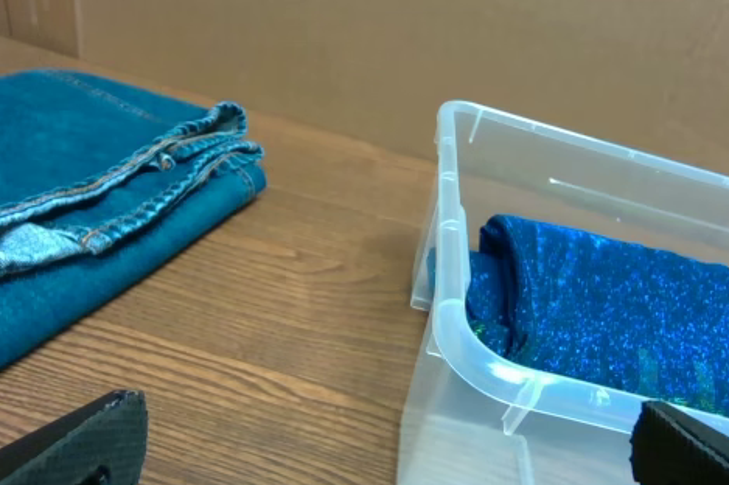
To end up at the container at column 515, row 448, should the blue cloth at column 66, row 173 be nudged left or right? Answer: Right
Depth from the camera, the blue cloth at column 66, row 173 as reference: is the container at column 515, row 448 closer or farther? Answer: Closer
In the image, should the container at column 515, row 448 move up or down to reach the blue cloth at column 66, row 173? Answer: Up
